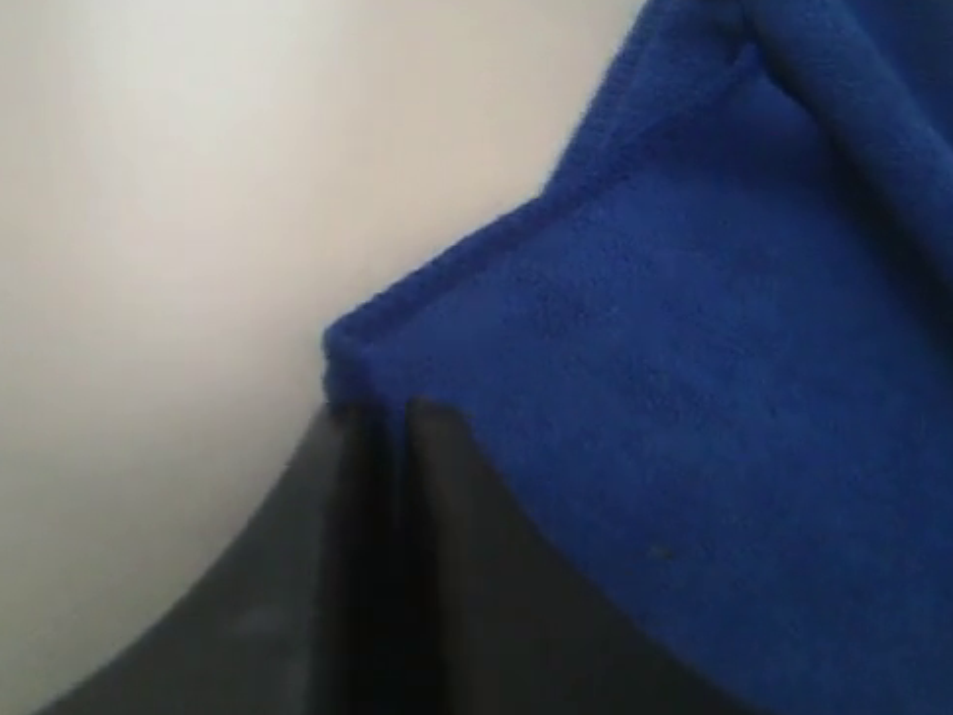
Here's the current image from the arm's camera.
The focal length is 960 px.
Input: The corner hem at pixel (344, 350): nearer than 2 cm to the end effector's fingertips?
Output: Nope.
